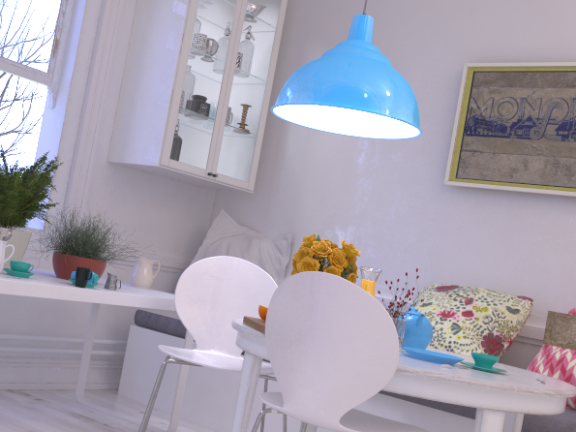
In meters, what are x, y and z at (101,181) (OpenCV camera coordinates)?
(-1.01, -0.19, 4.58)

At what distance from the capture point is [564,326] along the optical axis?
118 cm

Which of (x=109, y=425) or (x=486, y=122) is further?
(x=486, y=122)

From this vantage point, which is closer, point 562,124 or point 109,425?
point 109,425

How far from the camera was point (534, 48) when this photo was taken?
4349 millimetres

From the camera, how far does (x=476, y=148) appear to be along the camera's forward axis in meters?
4.37

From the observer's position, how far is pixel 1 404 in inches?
149

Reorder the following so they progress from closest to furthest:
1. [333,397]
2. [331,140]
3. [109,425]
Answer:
[333,397]
[109,425]
[331,140]

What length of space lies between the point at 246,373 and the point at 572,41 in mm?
2512

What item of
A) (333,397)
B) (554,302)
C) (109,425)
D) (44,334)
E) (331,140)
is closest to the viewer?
(333,397)

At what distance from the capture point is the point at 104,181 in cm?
460

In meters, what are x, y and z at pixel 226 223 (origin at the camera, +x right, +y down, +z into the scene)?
(-0.37, 0.04, 5.13)

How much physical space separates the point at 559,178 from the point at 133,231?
88.9 inches

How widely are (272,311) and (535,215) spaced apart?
2123mm

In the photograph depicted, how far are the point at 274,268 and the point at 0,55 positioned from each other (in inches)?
75.8

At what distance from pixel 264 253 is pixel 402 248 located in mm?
845

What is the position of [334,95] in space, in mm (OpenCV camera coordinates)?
(158, -416, 2992)

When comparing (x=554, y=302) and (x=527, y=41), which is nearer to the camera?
(x=554, y=302)

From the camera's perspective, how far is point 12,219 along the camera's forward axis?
11.4 feet

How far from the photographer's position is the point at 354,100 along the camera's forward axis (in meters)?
2.98

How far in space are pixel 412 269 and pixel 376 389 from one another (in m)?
2.27

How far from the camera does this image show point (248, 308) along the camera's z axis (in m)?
3.54

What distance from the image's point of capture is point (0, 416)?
3.54 m
